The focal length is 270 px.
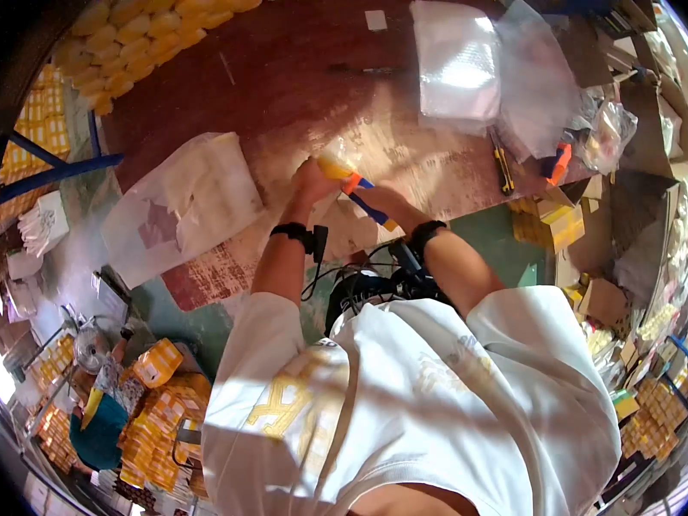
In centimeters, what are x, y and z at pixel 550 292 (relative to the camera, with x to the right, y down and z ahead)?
(29.6, 4.8, 29.3)

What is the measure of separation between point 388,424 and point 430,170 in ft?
2.057

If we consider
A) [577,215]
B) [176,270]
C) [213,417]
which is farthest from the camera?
[577,215]

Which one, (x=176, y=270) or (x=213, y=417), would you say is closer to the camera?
(x=213, y=417)

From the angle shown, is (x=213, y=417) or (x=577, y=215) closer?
(x=213, y=417)

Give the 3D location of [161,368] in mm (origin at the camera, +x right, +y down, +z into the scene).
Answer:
(-1277, 744, 1391)

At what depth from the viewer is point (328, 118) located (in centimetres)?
61.2

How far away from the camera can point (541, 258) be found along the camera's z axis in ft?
4.528

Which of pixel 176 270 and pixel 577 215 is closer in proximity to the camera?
pixel 176 270

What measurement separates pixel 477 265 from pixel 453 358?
0.148m

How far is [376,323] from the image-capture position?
373 millimetres

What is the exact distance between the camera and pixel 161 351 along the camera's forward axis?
55.63 inches

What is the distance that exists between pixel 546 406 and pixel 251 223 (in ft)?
2.259

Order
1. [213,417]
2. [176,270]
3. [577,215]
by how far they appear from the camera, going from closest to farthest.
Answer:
[213,417] → [176,270] → [577,215]

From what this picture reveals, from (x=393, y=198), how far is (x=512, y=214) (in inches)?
44.76

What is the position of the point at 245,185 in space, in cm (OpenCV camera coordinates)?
(-24.6, -18.1, 61.5)

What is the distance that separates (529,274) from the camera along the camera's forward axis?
1.449 metres

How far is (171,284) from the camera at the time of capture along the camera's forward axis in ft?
2.645

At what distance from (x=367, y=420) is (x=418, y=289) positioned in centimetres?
32.9

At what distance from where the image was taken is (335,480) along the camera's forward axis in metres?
0.155

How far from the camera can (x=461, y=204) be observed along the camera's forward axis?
2.235 ft

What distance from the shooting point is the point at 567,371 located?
0.178 metres

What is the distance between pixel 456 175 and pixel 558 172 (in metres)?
0.345
